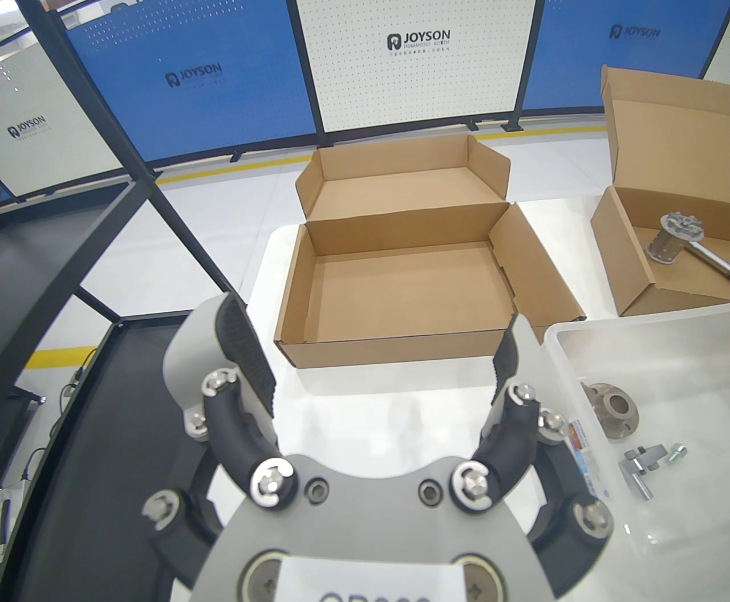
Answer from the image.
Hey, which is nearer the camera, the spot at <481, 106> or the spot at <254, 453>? Should be the spot at <254, 453>.
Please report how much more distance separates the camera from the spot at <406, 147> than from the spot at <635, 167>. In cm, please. Just about 14.4 cm.
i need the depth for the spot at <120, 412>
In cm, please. Maybe 53.3 cm.
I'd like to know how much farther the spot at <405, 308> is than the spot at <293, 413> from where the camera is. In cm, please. The spot at <405, 308> sits 7.2 cm further back.
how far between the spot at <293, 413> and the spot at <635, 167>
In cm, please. roughly 62.4 cm
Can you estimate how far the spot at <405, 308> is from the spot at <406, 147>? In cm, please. About 36.1 cm.
